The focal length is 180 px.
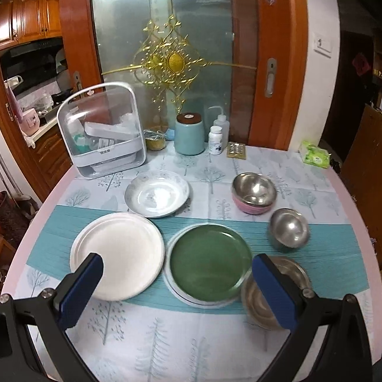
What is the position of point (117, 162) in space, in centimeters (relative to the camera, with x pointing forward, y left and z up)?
(56.1, 24.5, 9.9)

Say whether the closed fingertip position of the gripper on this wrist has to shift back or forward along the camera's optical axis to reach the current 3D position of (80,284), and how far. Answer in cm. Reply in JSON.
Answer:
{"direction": "back", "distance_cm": 5.1}

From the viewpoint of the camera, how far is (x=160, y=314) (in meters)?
0.28

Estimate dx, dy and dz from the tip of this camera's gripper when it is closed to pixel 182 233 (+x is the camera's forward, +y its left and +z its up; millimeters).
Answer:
(268, 9, -51)

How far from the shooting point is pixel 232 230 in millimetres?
402

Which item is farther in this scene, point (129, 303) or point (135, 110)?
point (135, 110)

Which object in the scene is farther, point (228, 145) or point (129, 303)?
point (228, 145)

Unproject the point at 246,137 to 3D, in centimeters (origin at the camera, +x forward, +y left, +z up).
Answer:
(73.8, -24.2, 23.5)

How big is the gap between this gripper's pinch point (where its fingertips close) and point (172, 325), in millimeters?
250

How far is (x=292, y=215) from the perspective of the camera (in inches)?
15.28

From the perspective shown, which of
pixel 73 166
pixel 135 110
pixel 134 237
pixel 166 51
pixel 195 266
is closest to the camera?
pixel 195 266

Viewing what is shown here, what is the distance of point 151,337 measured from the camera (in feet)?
0.81

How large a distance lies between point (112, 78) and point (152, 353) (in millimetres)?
874

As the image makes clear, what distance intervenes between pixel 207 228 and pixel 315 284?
310 millimetres

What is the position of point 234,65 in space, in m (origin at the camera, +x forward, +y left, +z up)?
(0.538, -0.172, 0.468)

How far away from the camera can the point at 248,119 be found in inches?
26.87

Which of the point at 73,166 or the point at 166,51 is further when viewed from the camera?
the point at 73,166

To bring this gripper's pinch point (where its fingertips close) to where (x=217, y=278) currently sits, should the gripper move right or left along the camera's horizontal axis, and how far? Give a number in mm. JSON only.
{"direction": "right", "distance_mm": 65}

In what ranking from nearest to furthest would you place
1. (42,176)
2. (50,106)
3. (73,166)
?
(73,166) → (42,176) → (50,106)

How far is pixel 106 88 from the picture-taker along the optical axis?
0.45 m

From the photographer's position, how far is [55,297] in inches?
2.26

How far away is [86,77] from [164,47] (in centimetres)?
34.8

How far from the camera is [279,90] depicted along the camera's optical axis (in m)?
0.55

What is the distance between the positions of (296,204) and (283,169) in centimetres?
17.0

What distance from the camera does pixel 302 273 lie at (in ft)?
0.94

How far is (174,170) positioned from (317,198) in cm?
50.4

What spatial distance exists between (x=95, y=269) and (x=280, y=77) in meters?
0.76
